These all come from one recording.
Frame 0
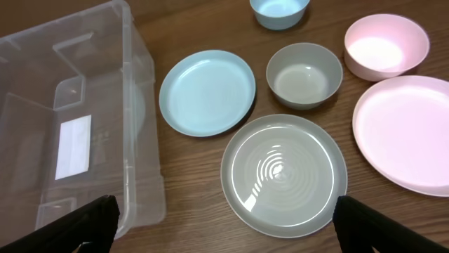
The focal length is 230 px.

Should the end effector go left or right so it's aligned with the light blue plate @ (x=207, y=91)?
left
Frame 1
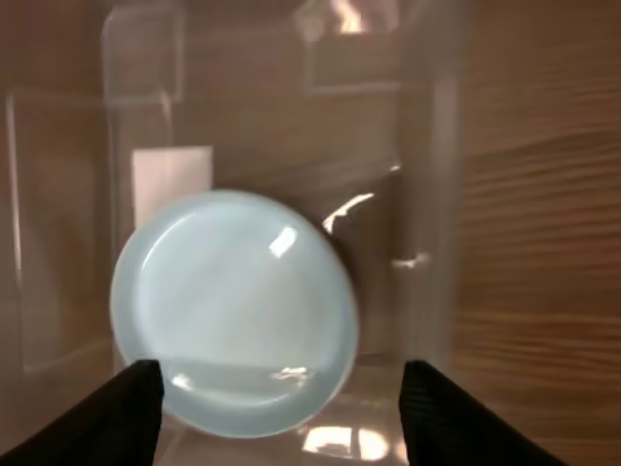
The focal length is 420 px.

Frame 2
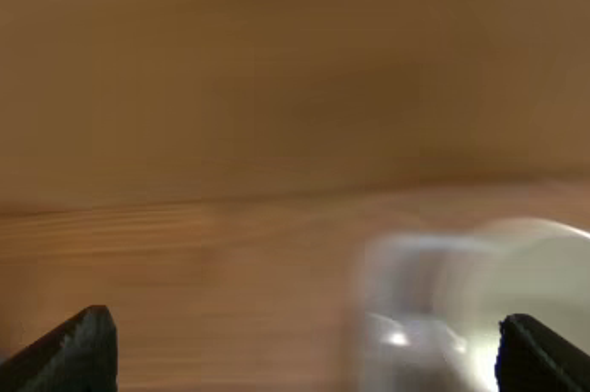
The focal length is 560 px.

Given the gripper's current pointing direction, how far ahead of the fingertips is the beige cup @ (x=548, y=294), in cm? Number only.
12.3
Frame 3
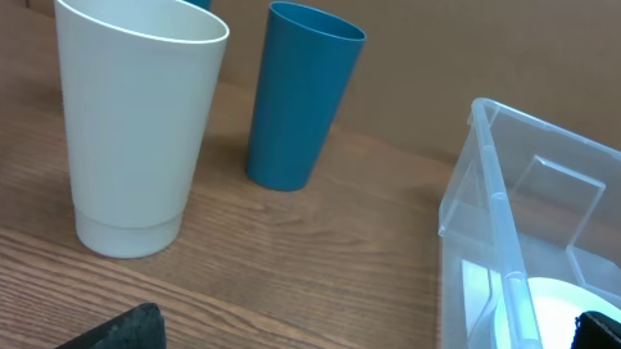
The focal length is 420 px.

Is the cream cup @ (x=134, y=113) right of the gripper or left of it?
left
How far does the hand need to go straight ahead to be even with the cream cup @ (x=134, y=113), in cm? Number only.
14.7
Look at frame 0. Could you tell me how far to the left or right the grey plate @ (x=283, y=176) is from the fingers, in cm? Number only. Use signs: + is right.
9.5
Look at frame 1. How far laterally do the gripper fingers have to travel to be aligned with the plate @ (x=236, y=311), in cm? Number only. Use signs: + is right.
-3.1
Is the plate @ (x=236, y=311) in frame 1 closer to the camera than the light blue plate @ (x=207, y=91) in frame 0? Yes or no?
Yes
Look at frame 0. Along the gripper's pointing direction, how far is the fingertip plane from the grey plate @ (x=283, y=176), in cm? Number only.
22.1
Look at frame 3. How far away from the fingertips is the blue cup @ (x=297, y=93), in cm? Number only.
29.4
